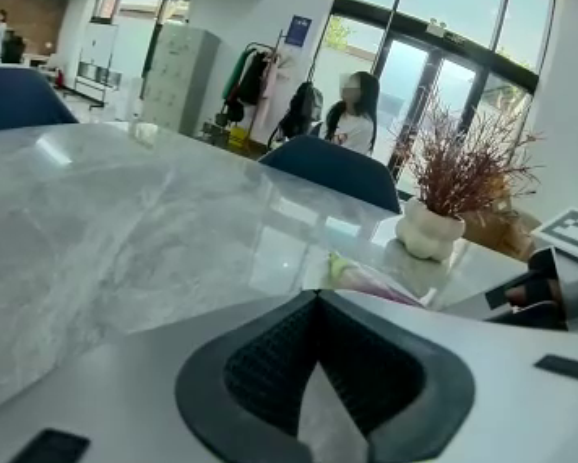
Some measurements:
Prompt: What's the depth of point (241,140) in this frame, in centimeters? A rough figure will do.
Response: About 318 cm.

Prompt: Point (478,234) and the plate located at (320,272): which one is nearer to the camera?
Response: The plate located at (320,272) is closer to the camera.

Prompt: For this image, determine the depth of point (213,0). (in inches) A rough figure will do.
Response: Roughly 105 in.

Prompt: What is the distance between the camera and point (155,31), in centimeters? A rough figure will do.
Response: It's 309 cm away.

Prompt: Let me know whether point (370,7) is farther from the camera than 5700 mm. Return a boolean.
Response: false

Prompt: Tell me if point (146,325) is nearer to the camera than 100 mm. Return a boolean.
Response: false

